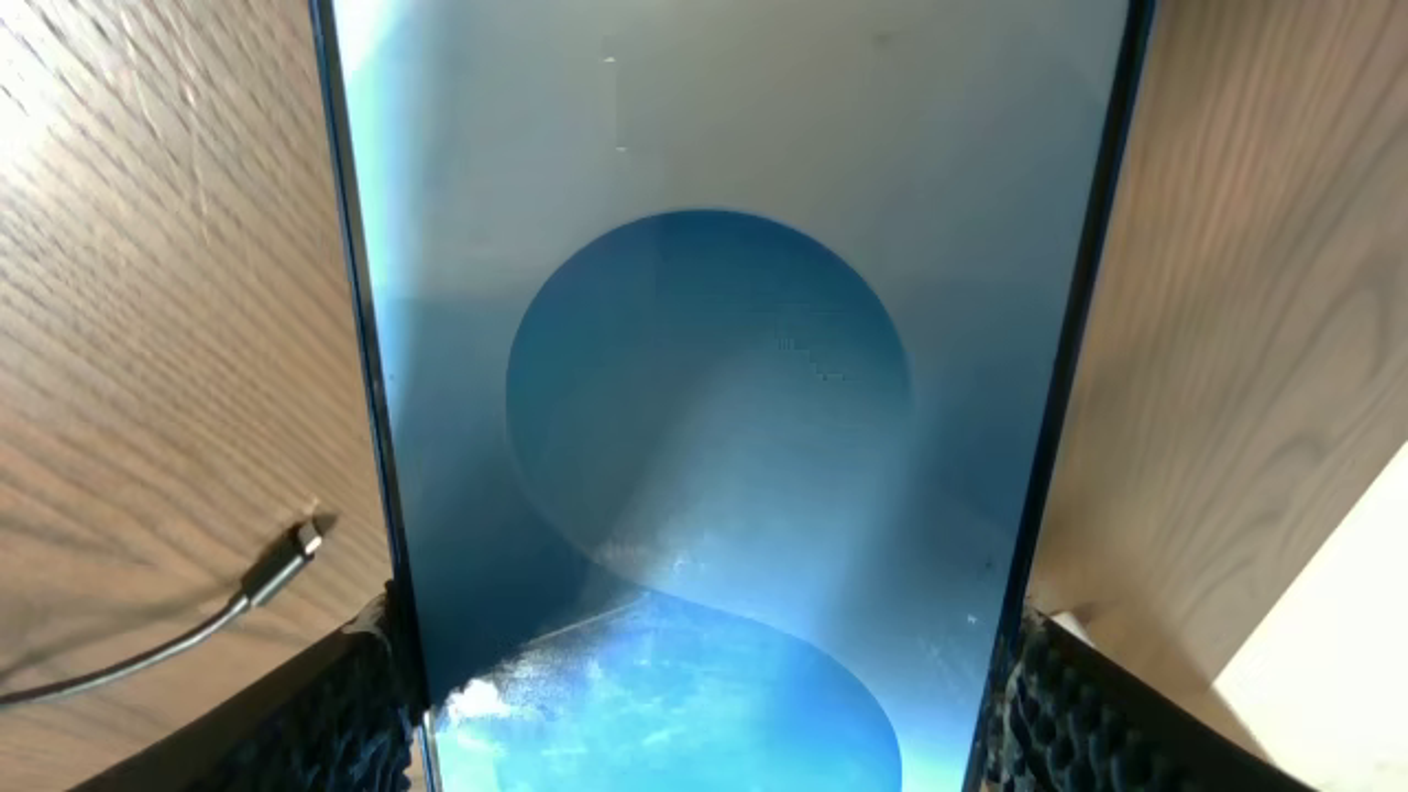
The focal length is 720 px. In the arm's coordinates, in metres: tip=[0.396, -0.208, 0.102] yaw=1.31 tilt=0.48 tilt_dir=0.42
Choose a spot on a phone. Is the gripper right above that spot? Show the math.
Phone: pixel (727, 216)
Spot straight below the gripper: (702, 649)
Offset right in the picture ≈ 0.010 m
Offset up in the picture ≈ 0.053 m
Picture right, in the arm's axes = (cos(yaw), sin(yaw)) = (cos(1.31), sin(1.31)) = (0.258, 0.966)
Picture up, in the arm's axes = (-sin(yaw), cos(yaw)) = (-0.966, 0.258)
Move = offset right × picture right + offset up × picture up = 0.010 × (0.258, 0.966) + 0.053 × (-0.966, 0.258) = (-0.049, 0.023) m
Target = tip + move = (0.396, -0.208) + (-0.049, 0.023) = (0.347, -0.185) m
Distance to move = √((-0.049)² + 0.023²) = 0.054 m
Lined up (within 0.02 m)? 0.054 ≥ 0.02, so no
